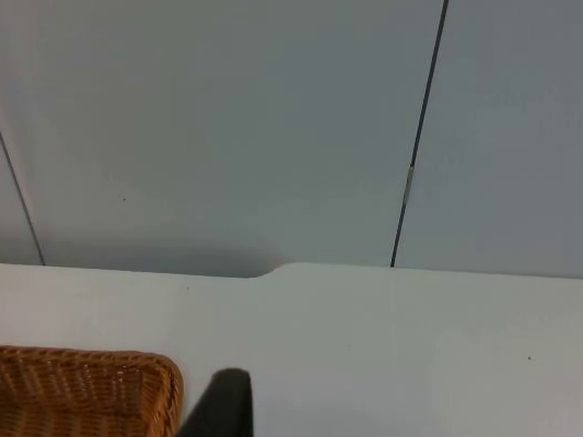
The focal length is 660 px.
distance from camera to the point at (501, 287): 74.0 cm.
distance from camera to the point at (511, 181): 65.5 cm.
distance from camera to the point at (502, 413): 61.9 cm.
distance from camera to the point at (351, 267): 75.8 cm.
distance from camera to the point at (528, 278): 75.1 cm.
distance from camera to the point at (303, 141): 63.4 cm.
